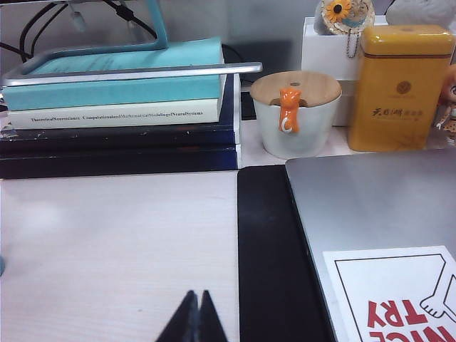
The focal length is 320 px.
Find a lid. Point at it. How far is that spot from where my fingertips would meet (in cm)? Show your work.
Where the fingertips would meet: at (201, 296), depth ≈ 9.6 cm
Lid: at (318, 88), depth ≈ 37.0 cm
Forward = object depth - fingertip depth = 37.0 - 9.6 = 27.4 cm
Right of the fingertips ≈ 10.8 cm
Down from the fingertips ≈ -13.0 cm
Total distance = √(forward² + right² + down²) = √(27.4² + 10.8² + (-13.0)²) = 32.2 cm
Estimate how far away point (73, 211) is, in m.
0.34
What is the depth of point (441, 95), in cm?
35.2
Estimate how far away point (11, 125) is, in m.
0.41
